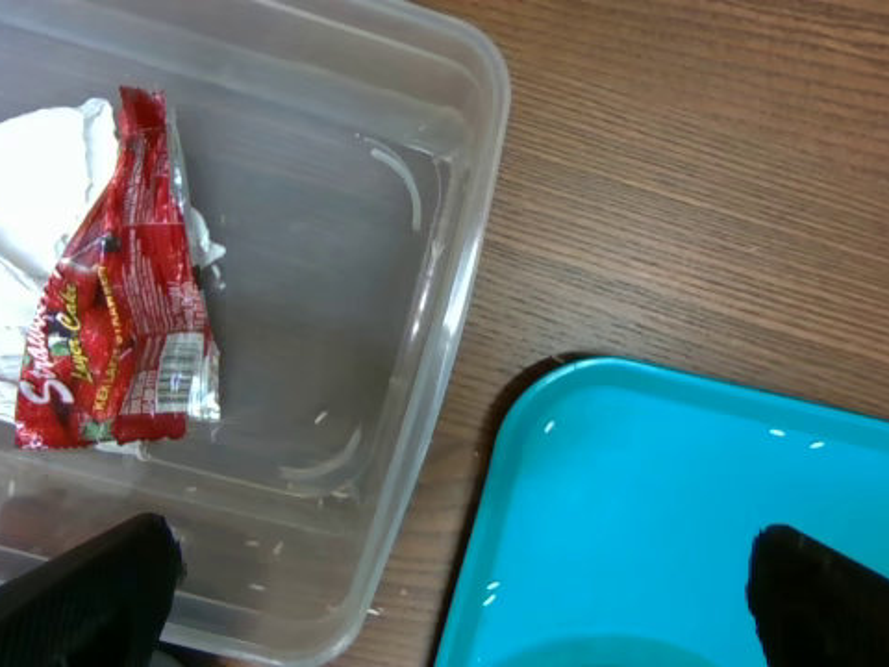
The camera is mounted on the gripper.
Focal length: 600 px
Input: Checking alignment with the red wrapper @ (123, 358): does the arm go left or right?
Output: left
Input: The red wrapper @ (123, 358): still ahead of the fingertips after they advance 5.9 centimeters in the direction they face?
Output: yes
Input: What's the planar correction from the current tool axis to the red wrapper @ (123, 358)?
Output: left 12.8 centimeters, down 3.5 centimeters
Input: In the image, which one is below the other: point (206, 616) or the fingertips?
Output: point (206, 616)
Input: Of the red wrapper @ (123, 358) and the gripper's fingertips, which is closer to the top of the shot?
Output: the red wrapper @ (123, 358)
